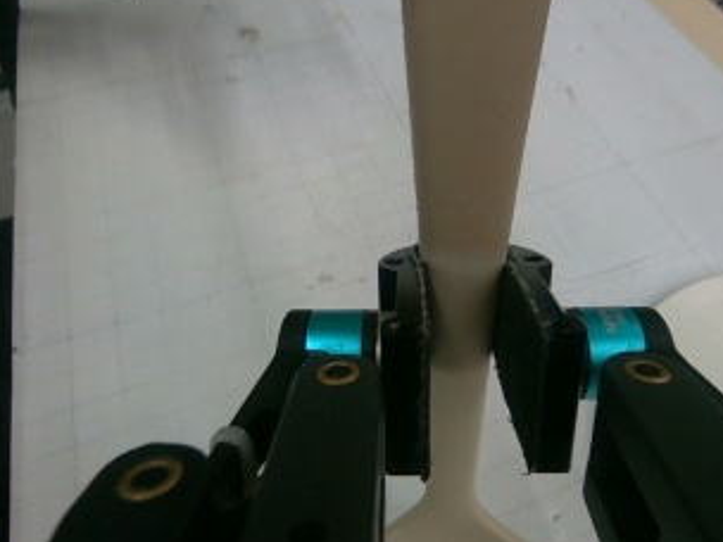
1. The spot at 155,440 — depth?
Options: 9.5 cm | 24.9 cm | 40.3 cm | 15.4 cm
24.9 cm
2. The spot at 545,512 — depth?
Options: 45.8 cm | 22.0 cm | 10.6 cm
22.0 cm
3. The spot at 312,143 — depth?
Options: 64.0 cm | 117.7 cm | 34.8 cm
34.8 cm
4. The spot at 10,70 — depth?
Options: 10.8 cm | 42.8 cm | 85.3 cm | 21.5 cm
42.8 cm
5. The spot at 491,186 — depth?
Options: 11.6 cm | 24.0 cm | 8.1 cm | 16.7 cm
8.1 cm
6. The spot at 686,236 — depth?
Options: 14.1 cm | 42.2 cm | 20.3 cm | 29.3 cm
29.3 cm
